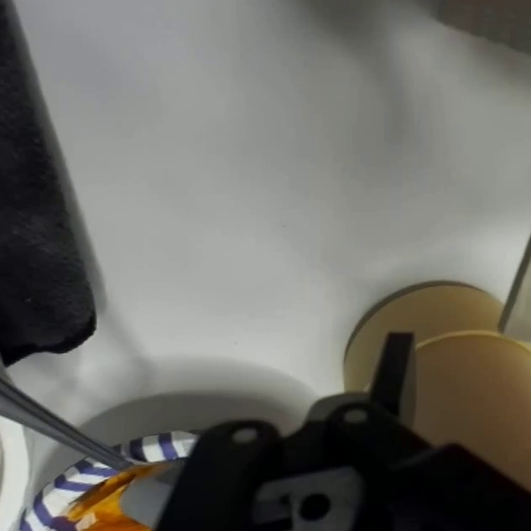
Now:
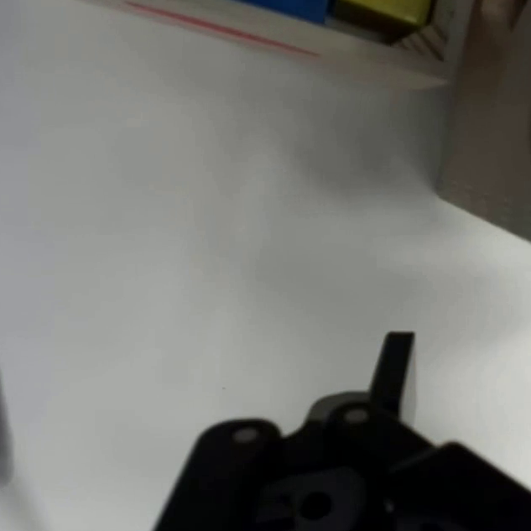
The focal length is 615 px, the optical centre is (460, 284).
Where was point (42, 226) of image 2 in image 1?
[101, 72]
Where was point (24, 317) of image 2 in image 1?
[98, 162]
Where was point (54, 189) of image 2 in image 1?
[108, 33]
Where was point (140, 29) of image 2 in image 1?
out of view
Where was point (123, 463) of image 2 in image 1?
[201, 294]
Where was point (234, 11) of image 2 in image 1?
out of view
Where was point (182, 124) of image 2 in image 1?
out of view
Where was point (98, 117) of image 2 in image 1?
out of view
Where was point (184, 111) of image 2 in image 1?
out of view
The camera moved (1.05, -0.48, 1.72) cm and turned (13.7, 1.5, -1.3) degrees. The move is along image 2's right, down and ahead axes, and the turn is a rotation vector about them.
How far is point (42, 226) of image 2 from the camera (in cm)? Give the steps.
In image 1: (101, 72)
Lens distortion: small
Without the rotation = (101, 72) rotated by (-13.7, -1.5, 1.3) degrees = (102, 217)
Disparity in x = 102 - 42 = 60 px
Pixels from centre = 102 - 460 = -358 px
Depth = (focal length * move right - pixels from centre * move ahead) / disparity = (615 * 1.05 - (-358) * 1.72) / 60 = (645.75 - (-615.76)) / 60 = 1261.51 / 60 = 21.0 cm
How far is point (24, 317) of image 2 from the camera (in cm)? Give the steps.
In image 1: (98, 162)
Lens distortion: small
Without the rotation = (98, 162) rotated by (-13.7, -1.5, 1.3) degrees = (85, 302)
Disparity in x = 85 - 24 = 61 px
Pixels from centre = 85 - 460 = -375 px
Depth = (focal length * move right - pixels from centre * move ahead) / disparity = (615 * 1.05 - (-375) * 1.72) / 61 = (645.75 - (-645)) / 61 = 1290.75 / 61 = 21.2 cm
